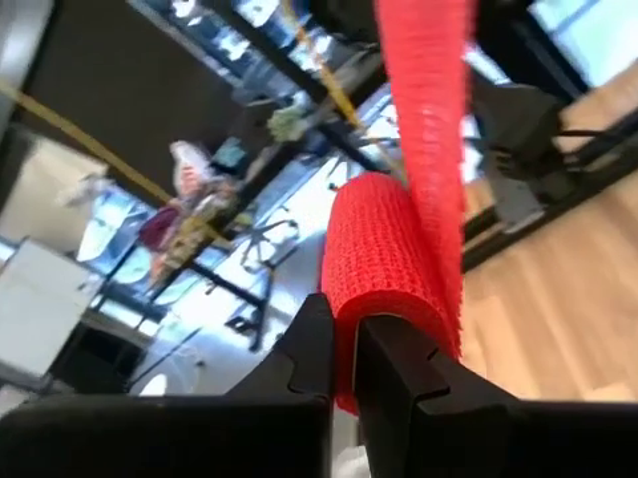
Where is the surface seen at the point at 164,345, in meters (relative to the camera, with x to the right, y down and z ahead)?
(-1.600, 1.104, 4.329)

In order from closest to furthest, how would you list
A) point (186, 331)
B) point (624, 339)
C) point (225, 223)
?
1. point (624, 339)
2. point (225, 223)
3. point (186, 331)

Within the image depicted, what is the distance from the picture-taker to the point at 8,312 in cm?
367.9

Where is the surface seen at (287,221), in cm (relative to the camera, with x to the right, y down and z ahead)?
(-26.1, -14.4, 349.9)

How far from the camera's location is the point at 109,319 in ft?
14.036

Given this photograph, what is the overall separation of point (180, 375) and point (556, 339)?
143.07 inches

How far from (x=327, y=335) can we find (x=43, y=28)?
145.82 inches

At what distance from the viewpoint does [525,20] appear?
81.3 centimetres

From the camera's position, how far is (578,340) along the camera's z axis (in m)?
0.454

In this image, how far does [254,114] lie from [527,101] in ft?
5.936

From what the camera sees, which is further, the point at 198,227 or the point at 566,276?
the point at 198,227

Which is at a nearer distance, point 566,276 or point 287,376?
point 287,376

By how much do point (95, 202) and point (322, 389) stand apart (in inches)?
164.42

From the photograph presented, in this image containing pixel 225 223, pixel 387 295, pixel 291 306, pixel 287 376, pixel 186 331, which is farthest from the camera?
pixel 186 331

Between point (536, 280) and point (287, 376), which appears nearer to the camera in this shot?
point (287, 376)

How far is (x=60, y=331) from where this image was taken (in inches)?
152.30

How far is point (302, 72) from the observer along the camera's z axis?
0.950 m

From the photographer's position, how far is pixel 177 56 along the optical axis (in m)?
3.030

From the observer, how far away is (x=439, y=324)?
9.0cm

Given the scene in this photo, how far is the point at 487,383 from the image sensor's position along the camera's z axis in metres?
0.064

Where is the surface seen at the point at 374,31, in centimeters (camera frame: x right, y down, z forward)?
(6.2, -23.8, 49.5)

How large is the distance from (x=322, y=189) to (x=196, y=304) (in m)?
1.875

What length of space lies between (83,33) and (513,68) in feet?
10.273
